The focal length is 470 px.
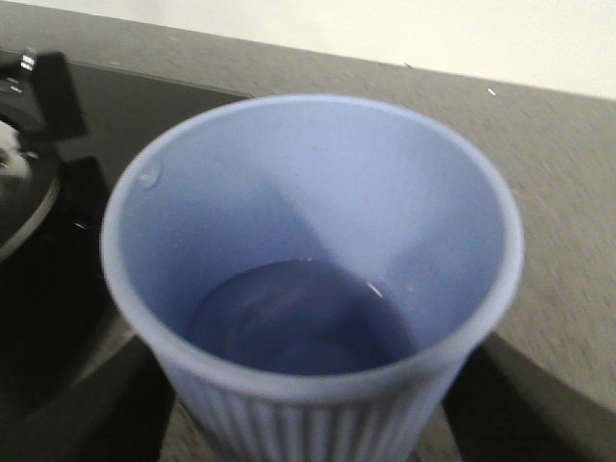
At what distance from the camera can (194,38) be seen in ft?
1.393

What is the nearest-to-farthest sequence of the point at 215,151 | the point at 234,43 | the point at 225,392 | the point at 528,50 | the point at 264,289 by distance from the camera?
the point at 225,392
the point at 215,151
the point at 264,289
the point at 528,50
the point at 234,43

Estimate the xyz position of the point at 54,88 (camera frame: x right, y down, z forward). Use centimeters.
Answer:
(-13.6, -7.0, 25.2)

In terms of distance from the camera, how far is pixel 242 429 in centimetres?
8.5

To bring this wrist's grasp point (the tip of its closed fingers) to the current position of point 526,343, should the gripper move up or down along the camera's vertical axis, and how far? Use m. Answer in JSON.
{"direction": "down", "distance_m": 0.023}

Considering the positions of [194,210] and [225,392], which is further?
[194,210]

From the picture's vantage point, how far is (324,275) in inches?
6.13

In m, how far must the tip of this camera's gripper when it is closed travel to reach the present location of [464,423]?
0.037

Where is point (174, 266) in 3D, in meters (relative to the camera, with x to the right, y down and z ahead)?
(-0.034, 0.011, 0.118)

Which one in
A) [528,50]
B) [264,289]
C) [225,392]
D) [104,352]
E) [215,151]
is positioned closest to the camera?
[225,392]

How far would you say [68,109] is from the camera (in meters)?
0.264

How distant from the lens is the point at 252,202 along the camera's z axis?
5.45 inches

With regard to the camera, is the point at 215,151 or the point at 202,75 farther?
the point at 202,75

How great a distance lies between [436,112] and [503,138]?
52mm

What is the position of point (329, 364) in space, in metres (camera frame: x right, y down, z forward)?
(0.006, 0.044, 0.147)

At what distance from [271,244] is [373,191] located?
37mm

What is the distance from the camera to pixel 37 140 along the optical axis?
0.266 meters

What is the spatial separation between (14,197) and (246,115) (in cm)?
17.2

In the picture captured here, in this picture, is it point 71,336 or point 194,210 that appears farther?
point 71,336

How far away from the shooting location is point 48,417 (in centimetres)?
7.4

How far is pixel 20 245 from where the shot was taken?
223 mm

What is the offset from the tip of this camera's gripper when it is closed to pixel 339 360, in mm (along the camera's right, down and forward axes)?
(8, 12, 30)

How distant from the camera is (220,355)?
0.452 ft

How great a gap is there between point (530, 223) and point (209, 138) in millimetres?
216

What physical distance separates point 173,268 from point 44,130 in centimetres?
19.7

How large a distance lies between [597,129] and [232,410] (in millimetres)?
366

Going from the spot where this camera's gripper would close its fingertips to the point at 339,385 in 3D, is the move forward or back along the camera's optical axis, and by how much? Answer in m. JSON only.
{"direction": "back", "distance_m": 0.044}
